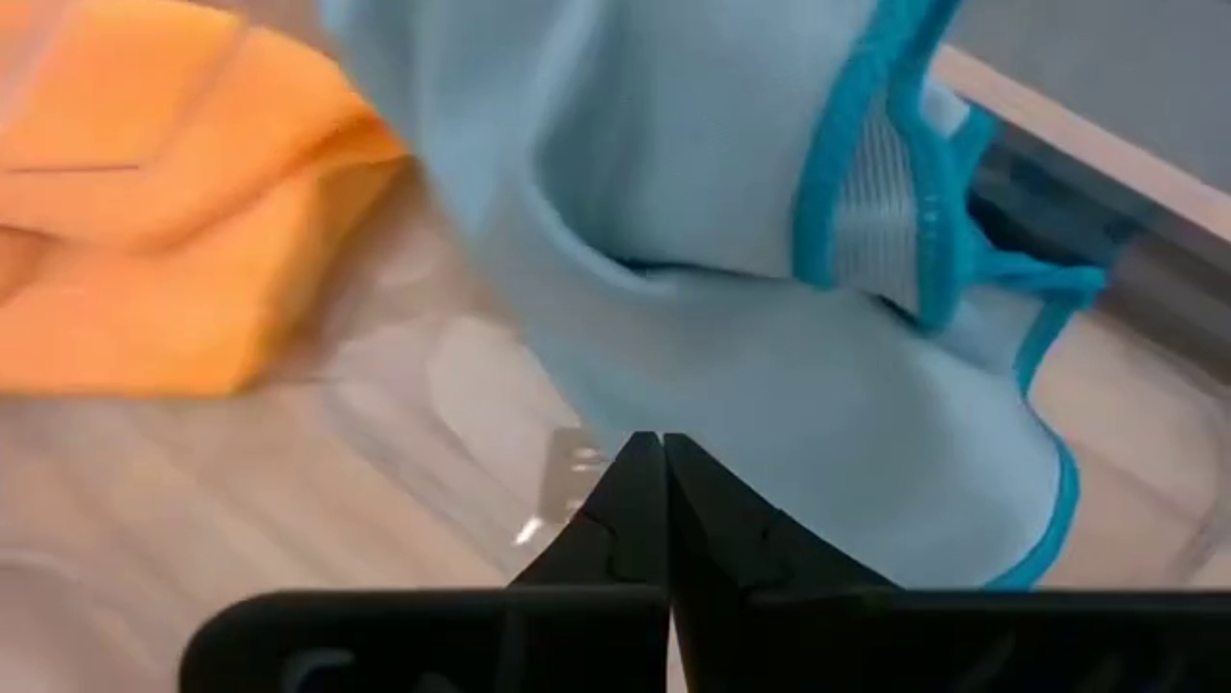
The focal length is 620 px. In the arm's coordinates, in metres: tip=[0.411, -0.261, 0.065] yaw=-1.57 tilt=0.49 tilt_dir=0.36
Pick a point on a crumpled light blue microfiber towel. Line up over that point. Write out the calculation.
Crumpled light blue microfiber towel: pixel (772, 289)
Spot straight below the gripper: (691, 439)
Gap right in the image ≈ 0.019 m
Gap up in the image ≈ 0.033 m
Image right, in the arm's axes = (cos(yaw), sin(yaw)) = (cos(-1.57), sin(-1.57)) = (0.001, -1.000)
Image up, in the arm's axes = (-sin(yaw), cos(yaw)) = (1.000, 0.001)
Move = gap right * image right + gap up * image up = 0.019 * (0.001, -1.000) + 0.033 * (1.000, 0.001) = (0.033, -0.019) m
Goal = tip + move = (0.411, -0.261) + (0.033, -0.019) = (0.444, -0.280) m
Length of the move = sqrt(0.033^2 + (-0.019)^2) = 0.038 m
Lined up before moving (within 0.02 m)? 0.038 >= 0.02, so no
